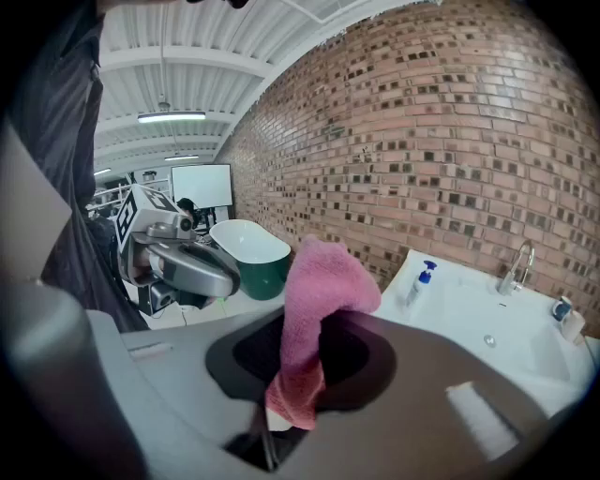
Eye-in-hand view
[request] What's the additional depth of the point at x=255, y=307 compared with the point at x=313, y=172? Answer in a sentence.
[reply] Compared with the point at x=313, y=172, the point at x=255, y=307 is farther from the lens by 0.28 m.
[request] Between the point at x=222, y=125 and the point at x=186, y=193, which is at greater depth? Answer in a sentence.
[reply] Checking the point at x=222, y=125 against the point at x=186, y=193, the farther from the camera turns out to be the point at x=222, y=125.
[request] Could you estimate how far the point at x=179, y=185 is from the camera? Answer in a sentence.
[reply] Measured from the camera, the point at x=179, y=185 is 2.48 m away.
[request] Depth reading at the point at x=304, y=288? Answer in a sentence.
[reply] The range from the camera to the point at x=304, y=288 is 0.08 m.
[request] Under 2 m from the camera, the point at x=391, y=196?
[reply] yes
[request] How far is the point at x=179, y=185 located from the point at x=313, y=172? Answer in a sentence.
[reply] Going straight from the point at x=179, y=185 to the point at x=313, y=172 covers 3.23 m.
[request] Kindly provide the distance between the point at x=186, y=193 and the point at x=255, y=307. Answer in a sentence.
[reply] The vector from the point at x=186, y=193 to the point at x=255, y=307 has a length of 3.03 m.
